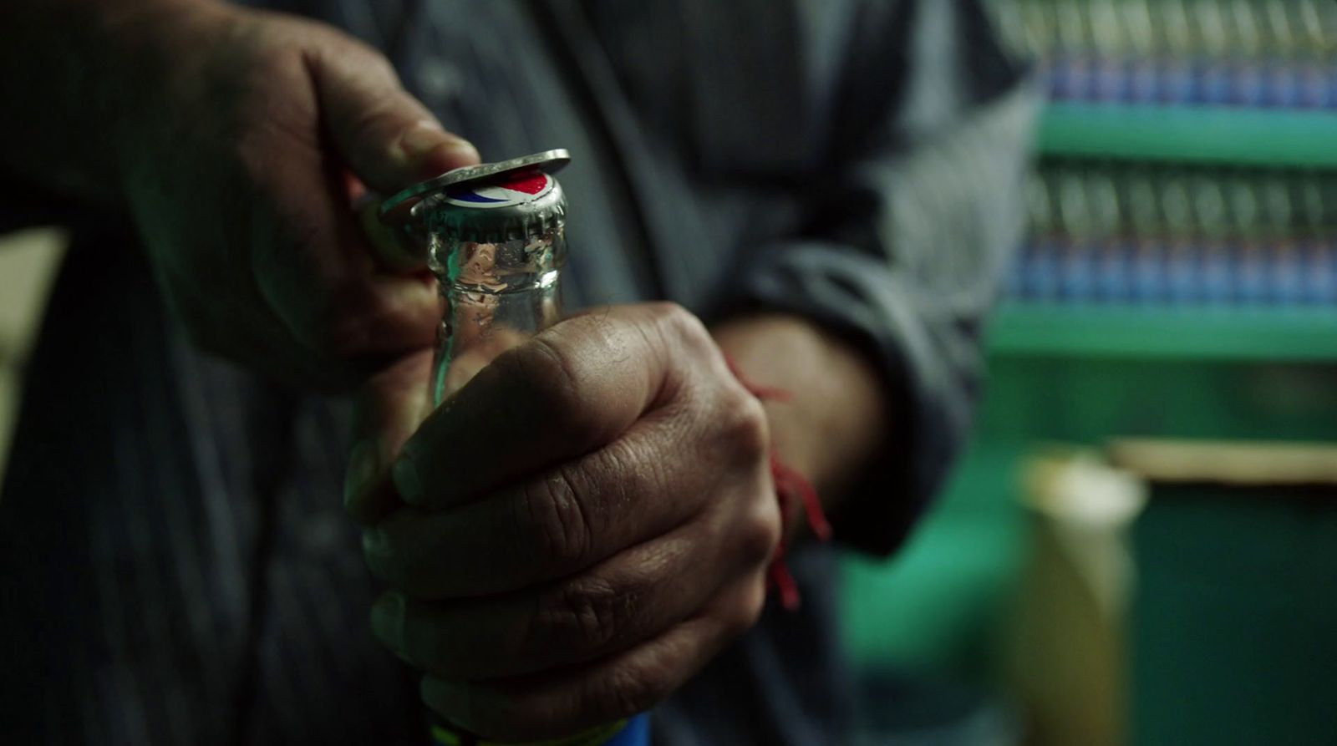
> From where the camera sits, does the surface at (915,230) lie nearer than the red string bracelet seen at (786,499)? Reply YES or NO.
NO
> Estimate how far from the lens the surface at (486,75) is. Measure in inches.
23.3in
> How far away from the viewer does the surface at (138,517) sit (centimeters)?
57.7cm
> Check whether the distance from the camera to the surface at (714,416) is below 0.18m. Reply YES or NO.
NO
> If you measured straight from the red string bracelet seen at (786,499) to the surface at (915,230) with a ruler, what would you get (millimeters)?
177mm
